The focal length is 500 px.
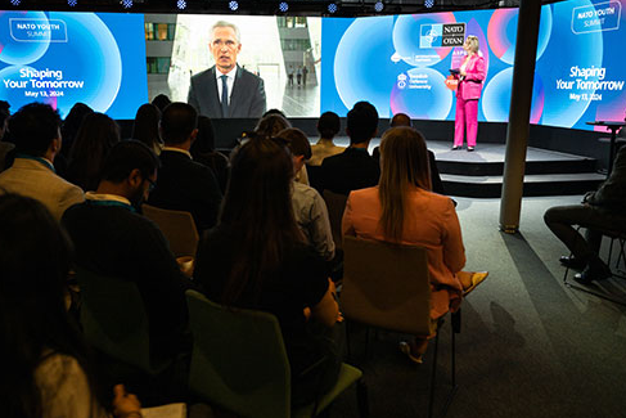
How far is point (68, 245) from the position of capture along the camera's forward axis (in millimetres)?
1016

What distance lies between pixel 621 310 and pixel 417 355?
1789 millimetres

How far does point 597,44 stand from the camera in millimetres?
8145

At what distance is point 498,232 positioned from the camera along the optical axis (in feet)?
18.5

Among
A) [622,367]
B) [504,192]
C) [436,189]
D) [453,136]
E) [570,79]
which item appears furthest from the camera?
[453,136]

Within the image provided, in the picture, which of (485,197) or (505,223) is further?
(485,197)

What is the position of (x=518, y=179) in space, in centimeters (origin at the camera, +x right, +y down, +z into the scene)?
(218, -32, 547)

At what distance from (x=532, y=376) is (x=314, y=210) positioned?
5.23ft

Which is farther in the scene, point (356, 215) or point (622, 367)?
point (622, 367)

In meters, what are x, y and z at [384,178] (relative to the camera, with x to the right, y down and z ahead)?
(0.34, -0.15, 2.40)

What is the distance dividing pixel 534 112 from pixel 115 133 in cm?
831

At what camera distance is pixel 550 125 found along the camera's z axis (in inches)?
361

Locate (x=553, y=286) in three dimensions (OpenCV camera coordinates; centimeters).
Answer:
(195, 63, 421)

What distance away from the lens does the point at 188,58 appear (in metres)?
9.30

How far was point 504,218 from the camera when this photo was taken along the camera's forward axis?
18.5 ft

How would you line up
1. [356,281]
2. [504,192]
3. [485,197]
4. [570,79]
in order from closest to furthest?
[356,281]
[504,192]
[485,197]
[570,79]

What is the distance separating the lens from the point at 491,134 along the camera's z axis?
10.4m

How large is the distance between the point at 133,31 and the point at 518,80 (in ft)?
22.5

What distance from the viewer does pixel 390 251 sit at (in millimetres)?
2235

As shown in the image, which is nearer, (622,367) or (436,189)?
(622,367)

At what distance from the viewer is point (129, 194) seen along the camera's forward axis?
6.39 ft

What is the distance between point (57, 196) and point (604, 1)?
28.1 feet

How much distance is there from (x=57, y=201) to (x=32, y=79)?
24.9 ft
